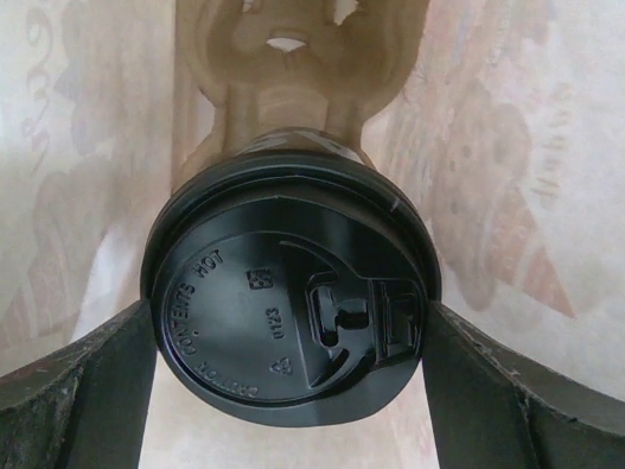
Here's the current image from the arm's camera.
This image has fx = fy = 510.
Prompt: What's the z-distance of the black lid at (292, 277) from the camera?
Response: Approximately 5.2 inches.

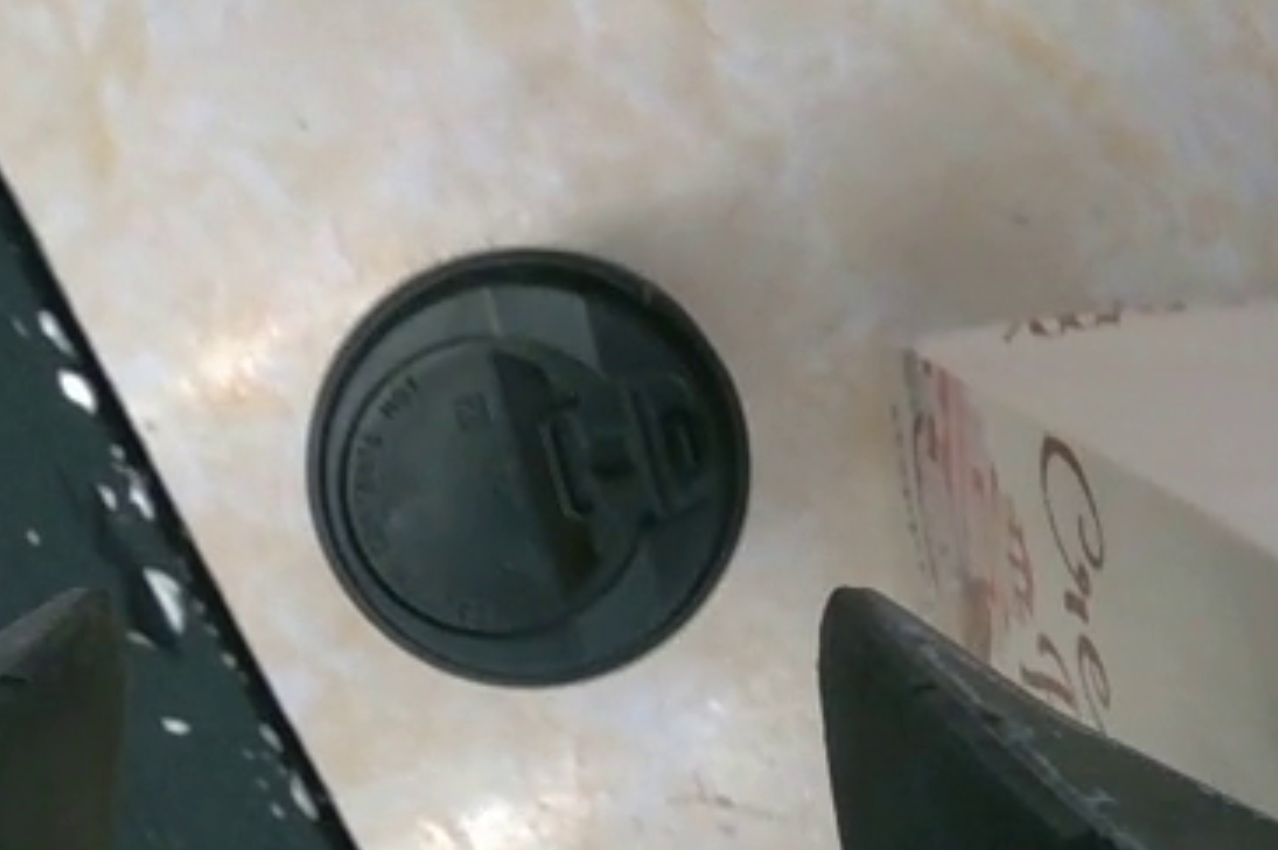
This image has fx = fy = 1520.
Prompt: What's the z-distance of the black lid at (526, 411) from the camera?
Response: Approximately 11.6 inches.

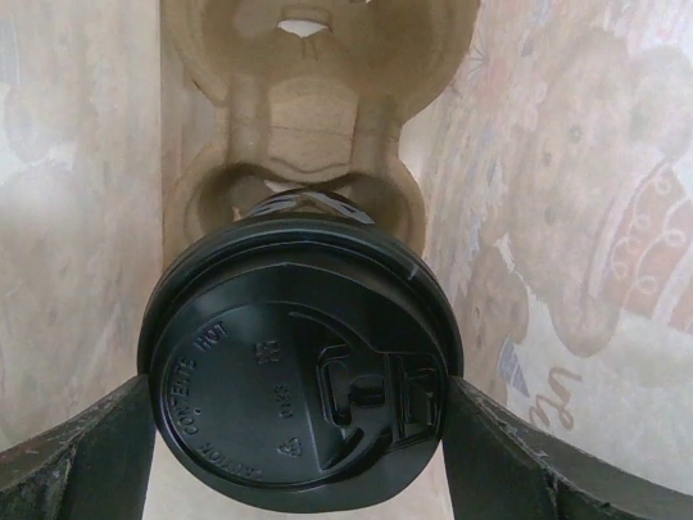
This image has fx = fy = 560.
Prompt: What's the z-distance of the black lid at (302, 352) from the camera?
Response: Approximately 5.2 inches.

